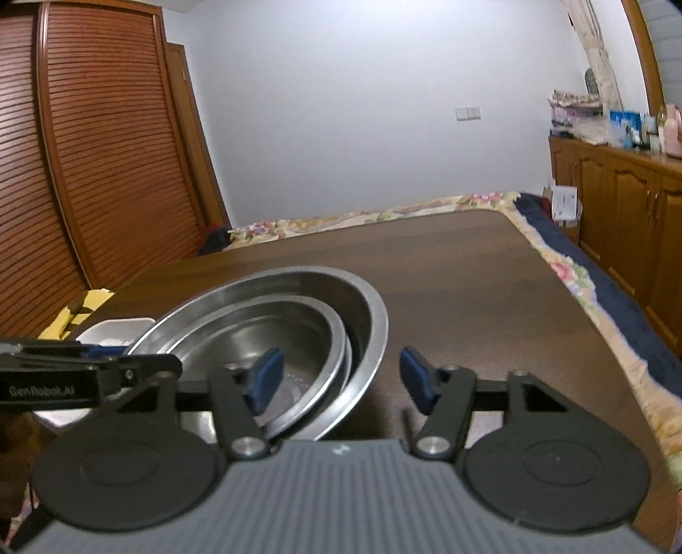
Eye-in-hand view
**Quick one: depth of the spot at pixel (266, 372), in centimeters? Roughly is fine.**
11 cm

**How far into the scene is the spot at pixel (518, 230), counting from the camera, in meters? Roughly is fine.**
0.33 m

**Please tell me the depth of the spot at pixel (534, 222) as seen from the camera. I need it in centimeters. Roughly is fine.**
102 cm

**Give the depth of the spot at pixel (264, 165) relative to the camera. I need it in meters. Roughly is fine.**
2.25 m

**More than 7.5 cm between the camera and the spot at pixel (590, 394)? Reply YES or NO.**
YES

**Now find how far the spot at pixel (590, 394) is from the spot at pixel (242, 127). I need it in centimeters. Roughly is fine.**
252 cm

